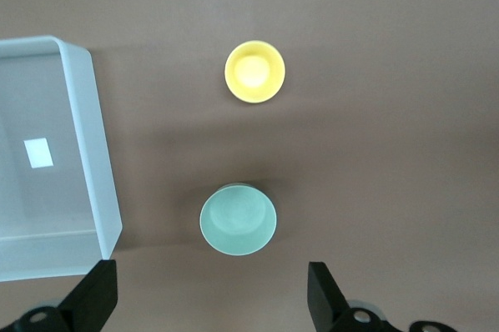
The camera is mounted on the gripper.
How much approach distance remains between the fingertips and the bowl at pixel (x=238, y=219) in inches? Round it. Spell it out.
fifteen inches
Am I to the right of the bowl at pixel (x=238, y=219), meaning I should slide left? Answer yes or no.
no
What's the hand-relative offset to the cup at pixel (x=254, y=72) in inches? Round it. Spell it out.
right by two inches, up by six inches, forward by thirteen inches
